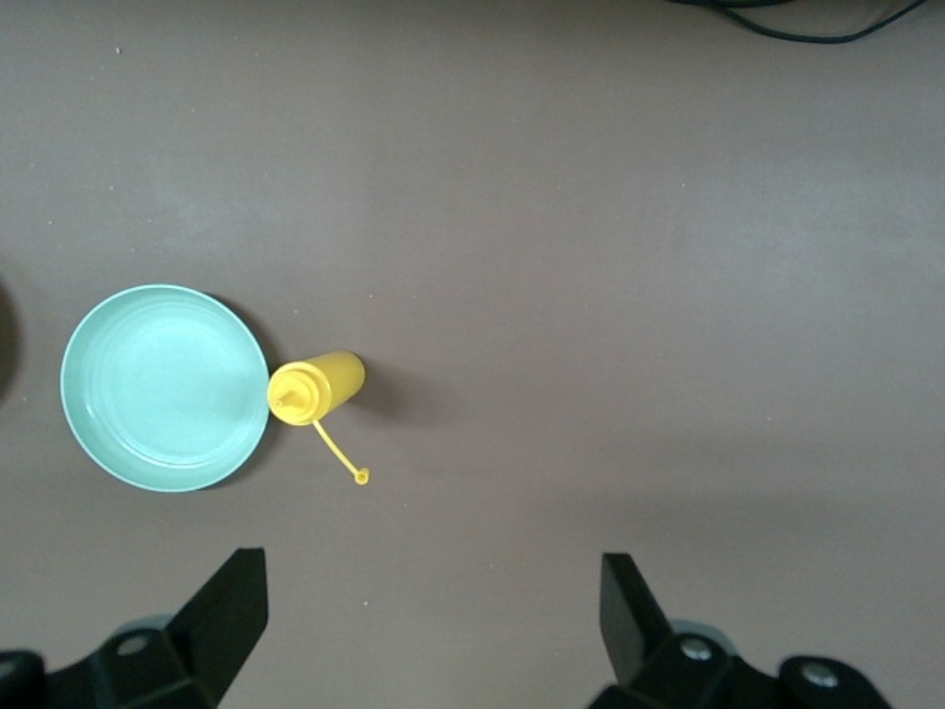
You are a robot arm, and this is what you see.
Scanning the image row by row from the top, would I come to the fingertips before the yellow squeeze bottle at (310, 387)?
No.

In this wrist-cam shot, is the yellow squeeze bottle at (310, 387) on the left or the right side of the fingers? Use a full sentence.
To reach the yellow squeeze bottle at (310, 387), the hand has to go left.

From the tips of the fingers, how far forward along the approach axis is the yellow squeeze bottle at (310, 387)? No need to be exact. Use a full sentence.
The along-axis distance from the fingertips to the yellow squeeze bottle at (310, 387) works out to 26 centimeters.

